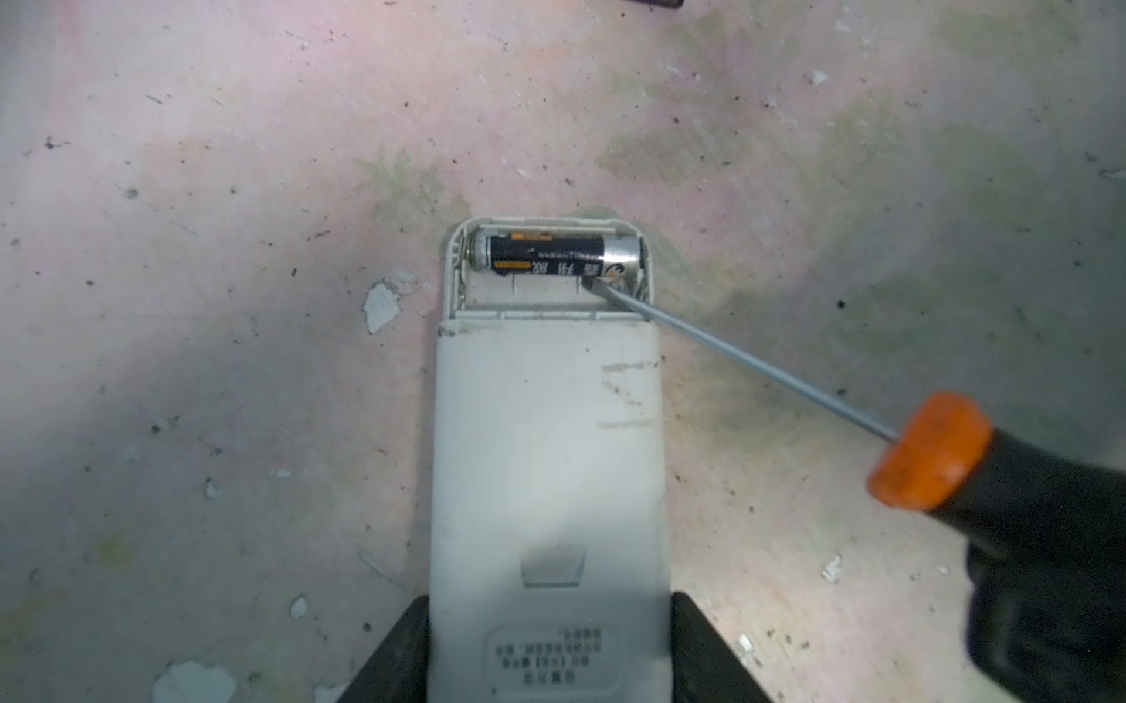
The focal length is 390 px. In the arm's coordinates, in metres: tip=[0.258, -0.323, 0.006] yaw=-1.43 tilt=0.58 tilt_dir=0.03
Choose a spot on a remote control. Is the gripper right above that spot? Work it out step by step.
Remote control: at (549, 456)
Going straight down, the gripper lands at: (544, 612)
Error right in the picture ≈ 0.000 m
Error up in the picture ≈ 0.035 m
Picture right, in the arm's axes = (cos(yaw), sin(yaw)) = (cos(-1.43), sin(-1.43)) = (0.140, -0.990)
Picture up, in the arm's axes = (-sin(yaw), cos(yaw)) = (0.990, 0.140)
Move = error right × picture right + error up × picture up = 0.000 × (0.140, -0.990) + 0.035 × (0.990, 0.140) = (0.035, 0.005) m
New position = tip + move = (0.258, -0.323) + (0.035, 0.005) = (0.293, -0.318) m
Distance to move = √(0.035² + 0.005²) = 0.035 m
Lined up (within 0.02 m)? 0.035 ≥ 0.02, so no
